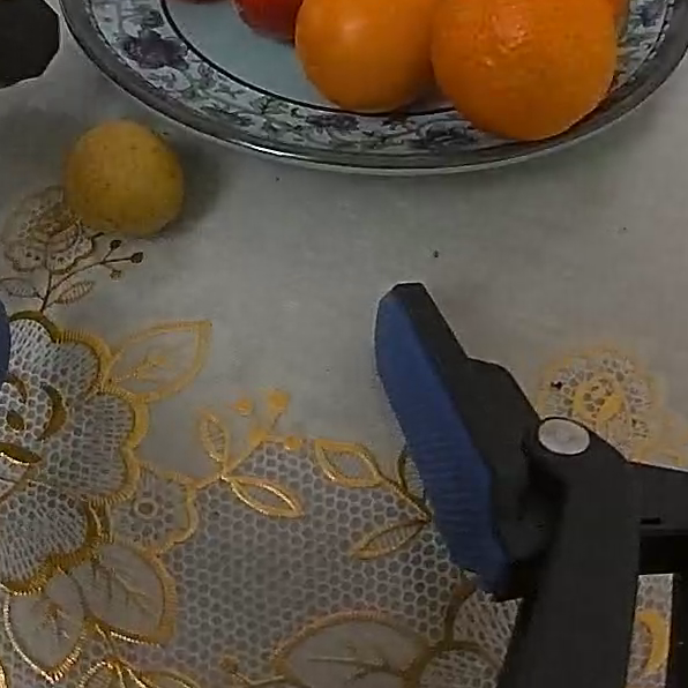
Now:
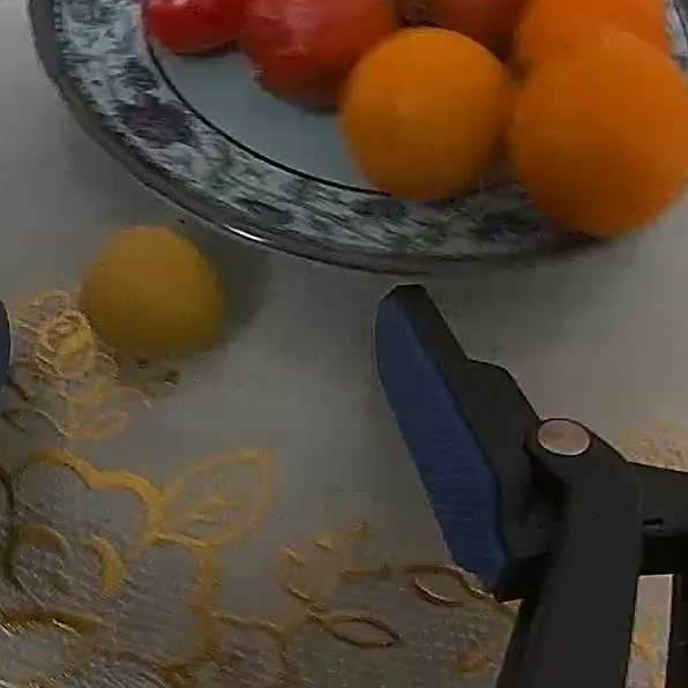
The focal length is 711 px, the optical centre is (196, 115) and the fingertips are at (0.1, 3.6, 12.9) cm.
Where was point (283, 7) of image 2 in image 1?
out of view
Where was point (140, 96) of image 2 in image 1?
[144, 32]
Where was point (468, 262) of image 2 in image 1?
[404, 166]
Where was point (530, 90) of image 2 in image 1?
[450, 4]
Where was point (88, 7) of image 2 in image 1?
out of view
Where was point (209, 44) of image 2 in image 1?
out of view
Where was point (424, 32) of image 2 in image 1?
out of view
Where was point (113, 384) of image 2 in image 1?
[87, 261]
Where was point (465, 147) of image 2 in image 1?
[395, 58]
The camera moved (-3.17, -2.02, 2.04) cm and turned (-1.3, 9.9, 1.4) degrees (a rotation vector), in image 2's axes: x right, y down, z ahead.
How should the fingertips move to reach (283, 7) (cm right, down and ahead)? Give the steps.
Same point in image 1: out of view, so can't triangulate
Estimated depth ≈ 13.7 cm
Right of the camera = (x - centre x) × depth / focal length = (283 - 196) × 13.7 / 711 = 1.7 cm
Down from the camera = (y - centre y) × depth / focal length = (7 - 115) × 13.7 / 711 = -2.1 cm
From the fingertips = (right, down, depth) - fingertips = (1.7, -2.1, 13.7) - (0.1, 3.6, 12.9) = (1.6, -5.7, 0.8) cm
Would closing now pinch that exact spot? no
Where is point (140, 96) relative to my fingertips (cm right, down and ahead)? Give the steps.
Same point in image 1: (144, 32)
Lens distortion: small
Without the rotation = (144, 32) rotated by (1.3, -9.9, -1.4) degrees = (15, 16)
Shift in x = 15 - 140 = -125 px
Pixels from centre = 15 - 196 = -181 px
Depth = (focal length × move right - pixels from centre × move ahead) / shift = (711 × (-3.17) - (-181) × 2.04) / (-125) = (-2253.87 - (-369.24)) / (-125) = -1884.63 / (-125) = 15.1 cm
Right of the camera = (x - centre x) × depth / focal length = (140 - 196) × 15.1 / 711 = -1.2 cm
Down from the camera = (y - centre y) × depth / focal length = (96 - 115) × 15.1 / 711 = -0.4 cm
From the fingertips = (right, down, depth) - fingertips = (-1.2, -0.4, 15.1) - (0.1, 3.6, 12.9) = (-1.3, -4.0, 2.2) cm
Would closing now pinch that exact spot? no
